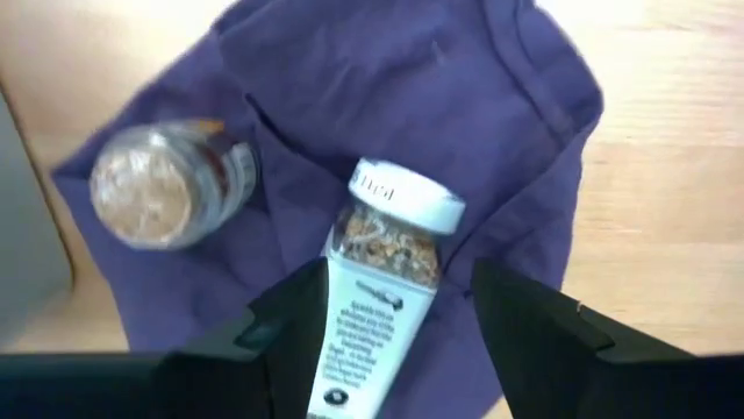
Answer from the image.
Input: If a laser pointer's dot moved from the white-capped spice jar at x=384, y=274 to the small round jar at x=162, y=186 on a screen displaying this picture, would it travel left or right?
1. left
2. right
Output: 1. left
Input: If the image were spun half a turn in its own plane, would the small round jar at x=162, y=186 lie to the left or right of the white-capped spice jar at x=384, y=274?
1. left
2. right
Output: 2. right
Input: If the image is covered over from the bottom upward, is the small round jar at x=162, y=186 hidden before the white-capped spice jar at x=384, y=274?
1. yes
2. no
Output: 2. no
